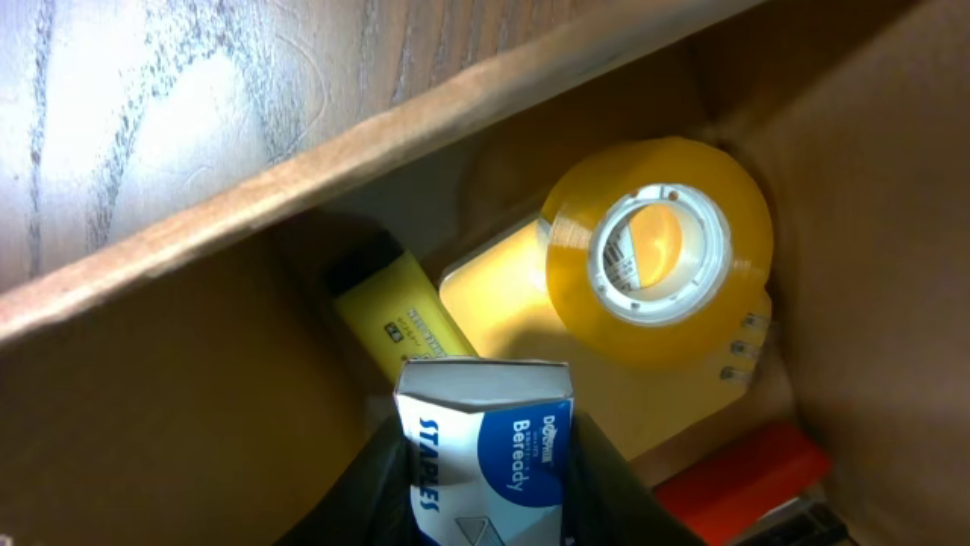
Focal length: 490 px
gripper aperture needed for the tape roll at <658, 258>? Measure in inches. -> 2.4 in
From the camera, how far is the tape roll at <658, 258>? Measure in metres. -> 0.135 m
